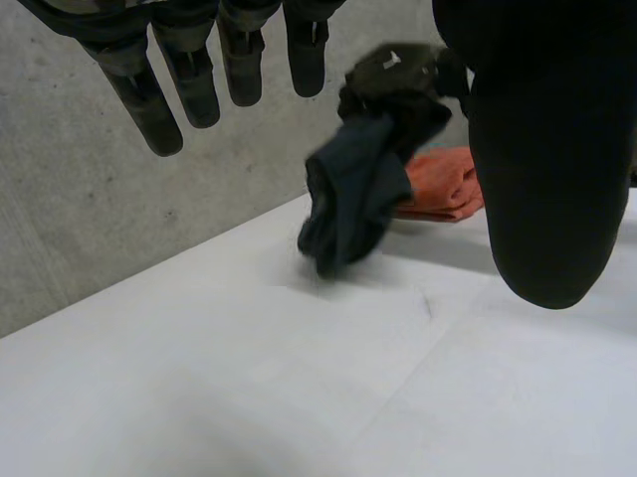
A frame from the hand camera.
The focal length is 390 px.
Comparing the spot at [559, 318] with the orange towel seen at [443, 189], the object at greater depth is the orange towel seen at [443, 189].
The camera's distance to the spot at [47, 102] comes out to 567 millimeters.
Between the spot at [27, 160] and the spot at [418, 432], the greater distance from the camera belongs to the spot at [27, 160].
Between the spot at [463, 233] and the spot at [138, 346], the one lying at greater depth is the spot at [463, 233].
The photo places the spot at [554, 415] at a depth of 265 millimeters.
